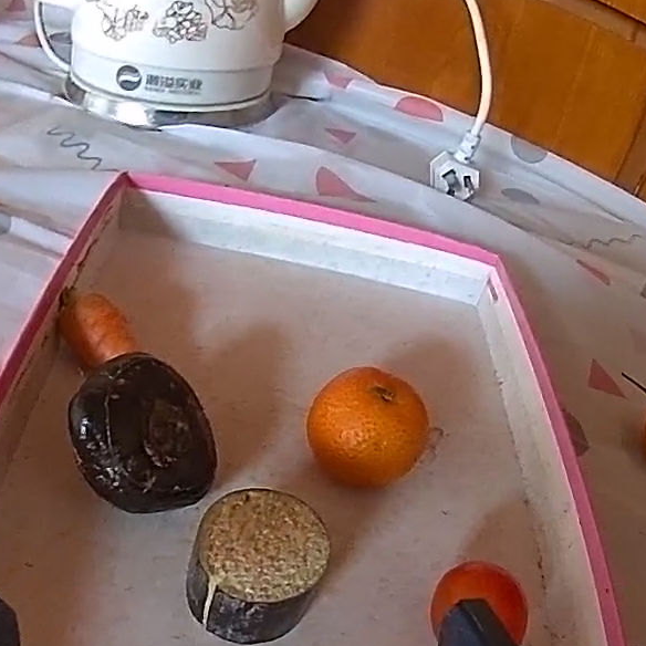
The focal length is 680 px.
Would a robot be mistaken if it reported that the carrot appears left of the tomato located at (468,581) in the camera image?
Answer:
no
Which side edge of the image is the cut dark cylinder located at (260,556) not nearer to than the carrot, left or right?
Answer:
left
Hit the tomato located at (468,581) from its right side, as seen in the image: would it move toward the picture's middle?
Answer:
yes
